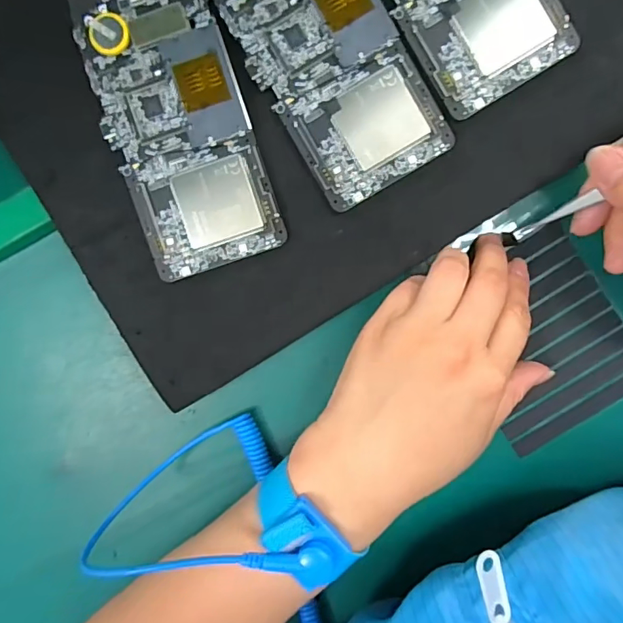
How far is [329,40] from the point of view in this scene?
0.241 meters

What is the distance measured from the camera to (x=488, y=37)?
0.768 ft

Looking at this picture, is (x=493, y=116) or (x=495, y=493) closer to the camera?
(x=493, y=116)

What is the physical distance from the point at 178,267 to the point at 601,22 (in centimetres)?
25.0

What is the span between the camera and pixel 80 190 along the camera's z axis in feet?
0.872

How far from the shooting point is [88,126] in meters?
0.257

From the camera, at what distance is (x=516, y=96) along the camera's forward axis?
23.8cm

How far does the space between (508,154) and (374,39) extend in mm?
90

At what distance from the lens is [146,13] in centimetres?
24.6

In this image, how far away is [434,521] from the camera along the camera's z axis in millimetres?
295

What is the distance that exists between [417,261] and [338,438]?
0.100m

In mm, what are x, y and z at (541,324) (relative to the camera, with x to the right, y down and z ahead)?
(135, 7, 280)

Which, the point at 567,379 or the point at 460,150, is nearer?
the point at 460,150

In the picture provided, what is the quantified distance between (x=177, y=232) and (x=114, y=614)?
194 millimetres

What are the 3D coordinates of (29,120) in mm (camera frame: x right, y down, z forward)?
(-149, -102, 260)

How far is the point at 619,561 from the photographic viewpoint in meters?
0.193

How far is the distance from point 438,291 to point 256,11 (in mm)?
169

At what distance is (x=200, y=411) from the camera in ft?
1.008

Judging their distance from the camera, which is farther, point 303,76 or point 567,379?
point 567,379

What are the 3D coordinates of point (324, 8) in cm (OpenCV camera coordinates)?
(0.6, -15.2, 23.5)

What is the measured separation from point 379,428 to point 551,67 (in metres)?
0.198
